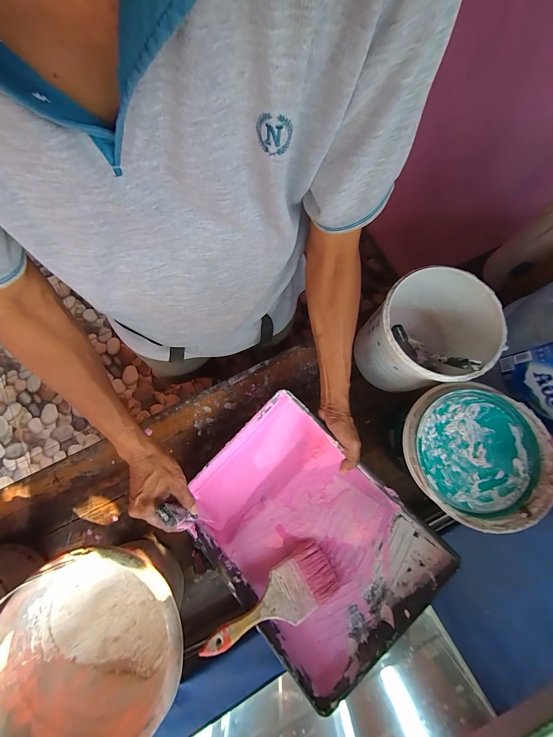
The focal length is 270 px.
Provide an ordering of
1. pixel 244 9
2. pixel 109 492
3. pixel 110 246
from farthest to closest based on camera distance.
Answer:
1. pixel 109 492
2. pixel 110 246
3. pixel 244 9

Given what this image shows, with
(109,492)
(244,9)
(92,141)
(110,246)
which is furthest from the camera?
(109,492)

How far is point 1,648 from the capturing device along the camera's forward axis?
0.359 m

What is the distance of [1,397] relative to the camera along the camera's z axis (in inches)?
52.49

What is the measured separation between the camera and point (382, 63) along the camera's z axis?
0.159 metres

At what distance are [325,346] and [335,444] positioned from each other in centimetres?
18.2

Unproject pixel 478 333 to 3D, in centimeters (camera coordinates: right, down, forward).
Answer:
(34.3, -6.0, 46.6)

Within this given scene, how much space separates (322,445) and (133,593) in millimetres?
418

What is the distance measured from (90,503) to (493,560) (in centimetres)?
75.9

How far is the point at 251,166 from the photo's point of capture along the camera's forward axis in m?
0.210

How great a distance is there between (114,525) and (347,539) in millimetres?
437

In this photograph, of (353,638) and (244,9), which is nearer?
(244,9)

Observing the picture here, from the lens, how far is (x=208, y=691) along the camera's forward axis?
0.427 meters

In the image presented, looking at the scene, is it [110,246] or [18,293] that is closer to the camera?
[110,246]

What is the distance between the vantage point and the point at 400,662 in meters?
0.458

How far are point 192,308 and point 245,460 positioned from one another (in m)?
0.323

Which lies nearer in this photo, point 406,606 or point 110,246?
point 110,246

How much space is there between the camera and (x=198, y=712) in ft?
1.398

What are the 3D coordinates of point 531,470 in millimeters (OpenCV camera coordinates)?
(342, 137, 368)

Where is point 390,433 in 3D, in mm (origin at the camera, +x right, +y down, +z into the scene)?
(219, 125, 527)

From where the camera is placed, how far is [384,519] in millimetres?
434

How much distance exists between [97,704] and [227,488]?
1.089ft

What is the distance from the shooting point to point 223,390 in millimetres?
584
